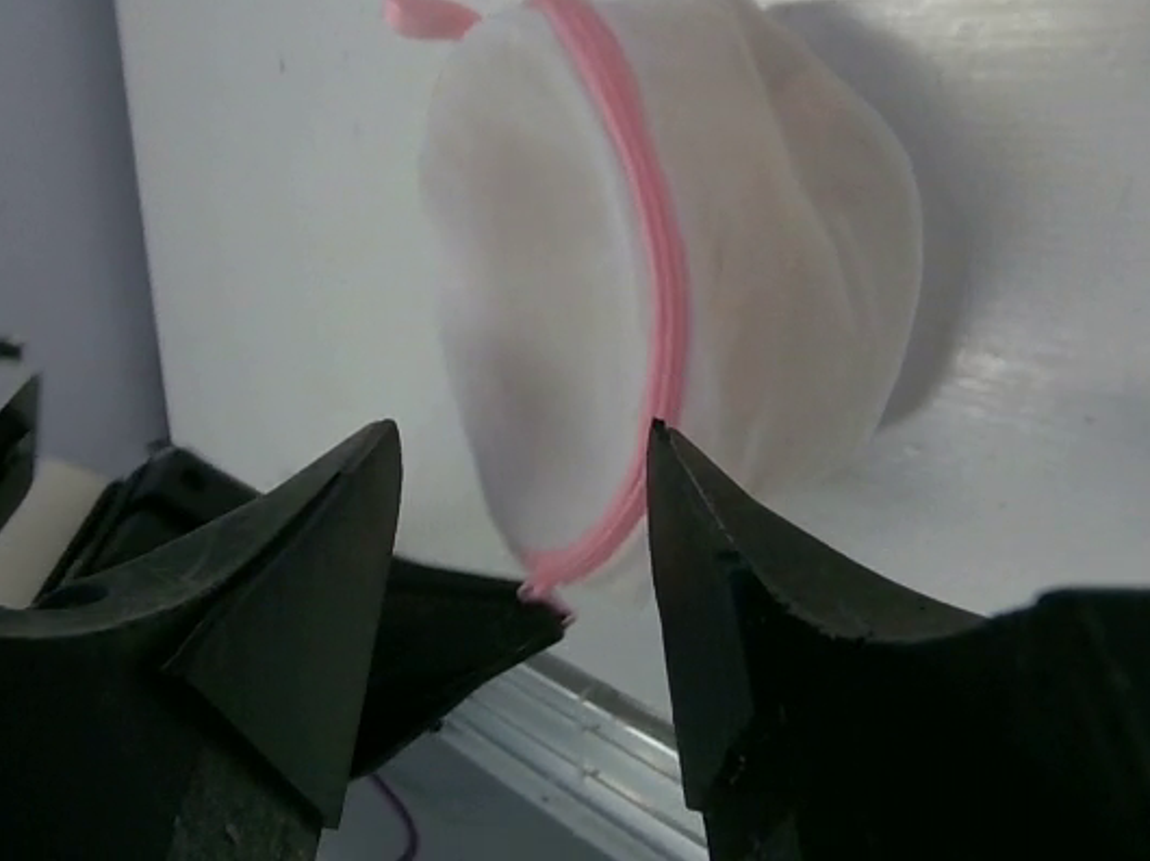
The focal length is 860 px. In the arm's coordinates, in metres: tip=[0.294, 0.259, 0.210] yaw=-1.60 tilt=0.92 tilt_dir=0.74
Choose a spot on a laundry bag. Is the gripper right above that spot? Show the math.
Laundry bag: pixel (675, 213)
Spot straight below the gripper: (892, 298)
Gap right in the image ≈ -0.014 m
Gap up in the image ≈ 0.034 m
Image right, in the arm's axes = (cos(yaw), sin(yaw)) = (cos(-1.60), sin(-1.60)) = (-0.029, -1.000)
Image up, in the arm's axes = (-sin(yaw), cos(yaw)) = (1.000, -0.029)
Move = gap right · image right + gap up · image up = -0.014 · (-0.029, -1.000) + 0.034 · (1.000, -0.029) = (0.034, 0.013) m
Target = tip + move = (0.294, 0.259) + (0.034, 0.013) = (0.328, 0.272) m
Distance to move = √(0.034² + 0.013²) = 0.036 m
Lined up (within 0.02 m)? 0.036 ≥ 0.02, so no
